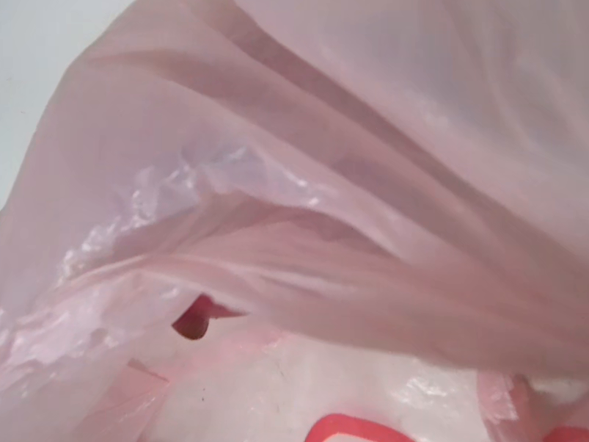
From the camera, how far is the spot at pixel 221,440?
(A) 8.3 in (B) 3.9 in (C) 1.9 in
A
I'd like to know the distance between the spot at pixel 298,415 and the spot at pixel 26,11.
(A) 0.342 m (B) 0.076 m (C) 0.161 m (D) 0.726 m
A
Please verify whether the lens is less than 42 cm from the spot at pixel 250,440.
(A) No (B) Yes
B
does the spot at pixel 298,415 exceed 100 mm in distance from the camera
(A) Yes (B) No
A
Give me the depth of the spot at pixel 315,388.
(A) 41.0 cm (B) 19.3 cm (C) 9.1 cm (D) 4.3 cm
B
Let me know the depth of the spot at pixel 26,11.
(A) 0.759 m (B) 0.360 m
B
